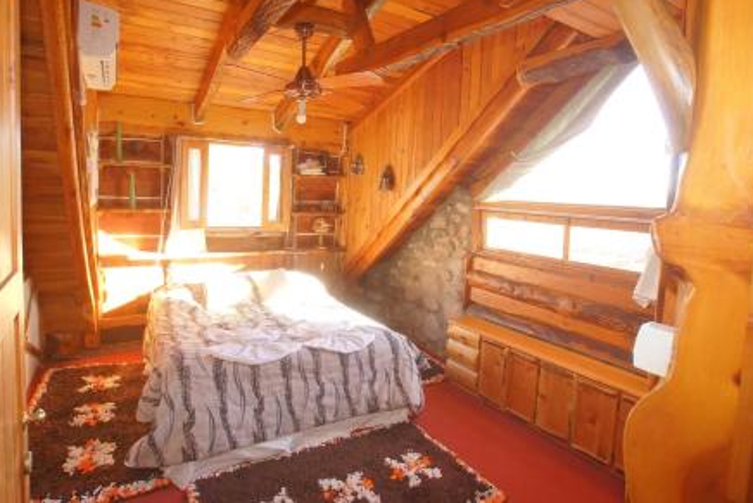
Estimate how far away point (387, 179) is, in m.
4.891
